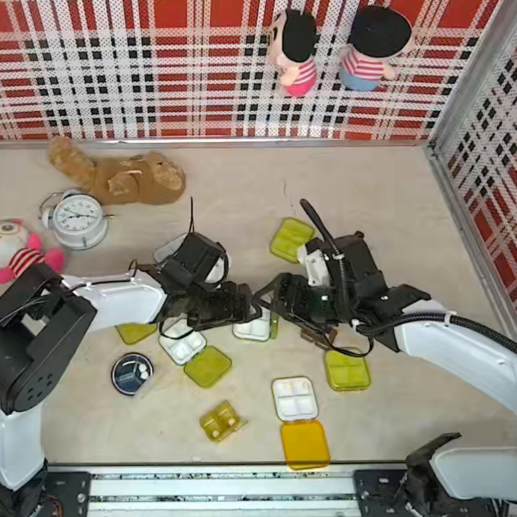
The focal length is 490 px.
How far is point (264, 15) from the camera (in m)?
1.019
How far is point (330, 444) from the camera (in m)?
0.795
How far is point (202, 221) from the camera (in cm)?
109.3
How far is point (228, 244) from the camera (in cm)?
105.4
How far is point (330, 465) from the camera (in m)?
0.778
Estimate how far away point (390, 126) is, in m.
1.251
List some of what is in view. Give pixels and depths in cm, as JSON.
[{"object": "round dark blue tin", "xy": [132, 374], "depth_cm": 86.8}, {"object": "yellow pillbox open", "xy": [297, 407], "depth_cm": 83.5}, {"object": "brown plush bear", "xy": [152, 179], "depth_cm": 103.9}, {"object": "doll with black hat", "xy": [379, 34], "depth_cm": 94.3}, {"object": "doll with pink striped shirt", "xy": [294, 38], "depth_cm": 97.1}, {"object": "silver alarm clock", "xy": [77, 219], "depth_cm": 104.7}]
